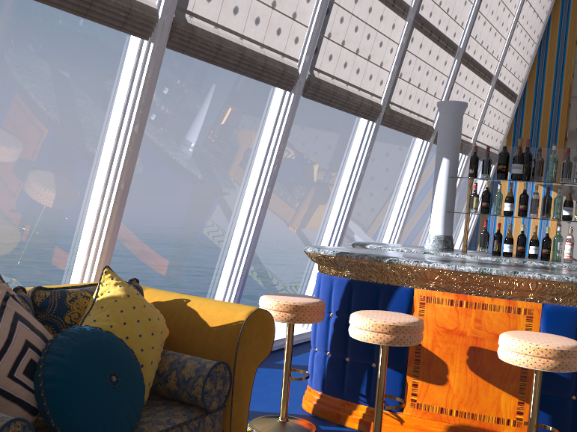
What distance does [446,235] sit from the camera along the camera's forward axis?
16.4ft

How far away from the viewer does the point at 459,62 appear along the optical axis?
743cm

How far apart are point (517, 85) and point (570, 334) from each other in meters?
6.96

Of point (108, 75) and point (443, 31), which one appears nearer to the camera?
point (443, 31)

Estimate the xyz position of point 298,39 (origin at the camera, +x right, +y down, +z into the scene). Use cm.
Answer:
(8, -127, 483)

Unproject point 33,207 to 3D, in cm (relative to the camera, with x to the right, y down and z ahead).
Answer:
(-851, -28, 2237)

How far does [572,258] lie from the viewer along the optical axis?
4.65m

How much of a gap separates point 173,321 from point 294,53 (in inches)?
97.9

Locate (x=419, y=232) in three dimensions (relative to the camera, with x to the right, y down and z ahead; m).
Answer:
(6.13, 0.79, 30.92)

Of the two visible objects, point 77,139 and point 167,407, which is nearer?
point 167,407

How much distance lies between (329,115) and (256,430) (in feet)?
80.9

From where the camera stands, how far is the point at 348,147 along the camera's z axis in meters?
28.2

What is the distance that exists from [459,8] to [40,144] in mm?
18338

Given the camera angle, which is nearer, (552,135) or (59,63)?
(552,135)

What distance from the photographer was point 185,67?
25067mm

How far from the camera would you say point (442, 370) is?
3.74 metres

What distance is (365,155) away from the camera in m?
6.30

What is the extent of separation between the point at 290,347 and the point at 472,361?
1.04 metres

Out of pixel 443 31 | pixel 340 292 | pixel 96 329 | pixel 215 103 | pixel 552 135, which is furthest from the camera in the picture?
pixel 215 103

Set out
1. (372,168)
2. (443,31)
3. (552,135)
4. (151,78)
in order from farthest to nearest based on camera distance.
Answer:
1. (372,168)
2. (552,135)
3. (443,31)
4. (151,78)

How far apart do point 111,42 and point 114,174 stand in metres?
21.6

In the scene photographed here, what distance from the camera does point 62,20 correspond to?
23098 mm

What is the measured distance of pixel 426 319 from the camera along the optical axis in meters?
3.78
